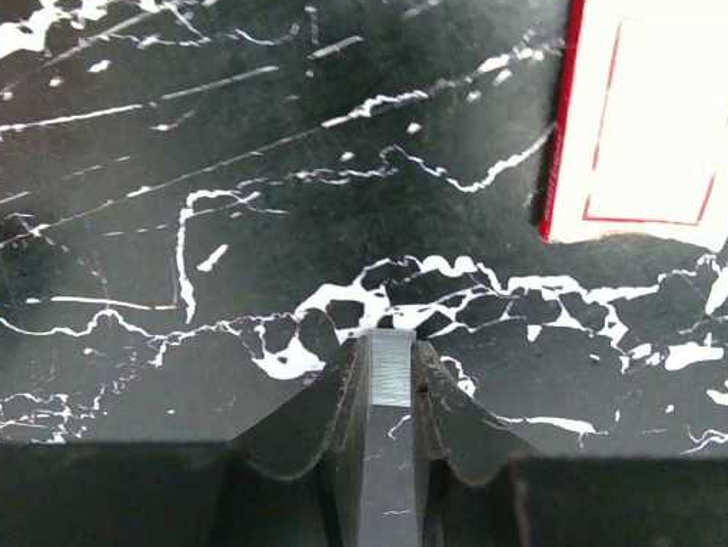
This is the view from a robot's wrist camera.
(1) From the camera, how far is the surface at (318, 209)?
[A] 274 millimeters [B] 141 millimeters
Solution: B
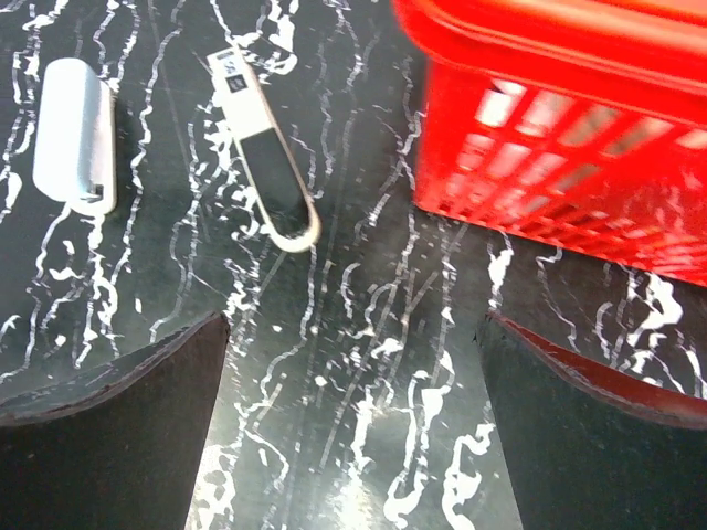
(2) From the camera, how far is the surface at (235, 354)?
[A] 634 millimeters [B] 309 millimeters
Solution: B
